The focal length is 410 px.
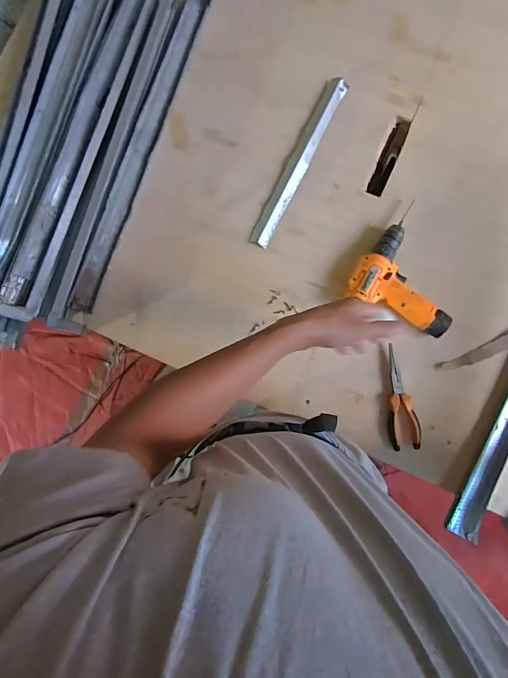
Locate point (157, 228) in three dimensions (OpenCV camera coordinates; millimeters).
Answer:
(-199, -228, 844)

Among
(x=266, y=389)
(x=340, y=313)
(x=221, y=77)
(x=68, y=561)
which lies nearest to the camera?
(x=68, y=561)

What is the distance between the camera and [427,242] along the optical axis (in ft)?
2.716

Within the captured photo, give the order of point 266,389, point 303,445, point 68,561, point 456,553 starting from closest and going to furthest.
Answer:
point 68,561 → point 303,445 → point 266,389 → point 456,553

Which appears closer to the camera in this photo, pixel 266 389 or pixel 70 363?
pixel 266 389

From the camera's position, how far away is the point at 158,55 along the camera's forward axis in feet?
2.815

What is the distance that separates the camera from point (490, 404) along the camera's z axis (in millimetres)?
778

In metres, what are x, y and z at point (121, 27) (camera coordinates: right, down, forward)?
(-0.280, -0.656, 0.861)

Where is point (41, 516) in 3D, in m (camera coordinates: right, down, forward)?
(-0.127, 0.106, 0.244)

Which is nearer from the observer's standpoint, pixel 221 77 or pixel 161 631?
pixel 161 631

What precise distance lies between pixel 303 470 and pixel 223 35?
36.40 inches

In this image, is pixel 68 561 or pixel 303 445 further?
pixel 303 445

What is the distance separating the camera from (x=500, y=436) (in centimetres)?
76.3

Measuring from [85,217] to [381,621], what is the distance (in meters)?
0.804

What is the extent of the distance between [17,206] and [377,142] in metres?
0.738

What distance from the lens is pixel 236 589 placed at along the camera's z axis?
0.713 feet

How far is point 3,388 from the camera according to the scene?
160.6 centimetres

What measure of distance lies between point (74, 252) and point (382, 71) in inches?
29.02

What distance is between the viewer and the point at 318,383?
0.812 metres

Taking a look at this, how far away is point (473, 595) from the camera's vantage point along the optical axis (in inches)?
11.50

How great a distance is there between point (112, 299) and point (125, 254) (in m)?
0.096

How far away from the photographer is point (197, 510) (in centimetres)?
26.8

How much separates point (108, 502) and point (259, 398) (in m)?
0.528
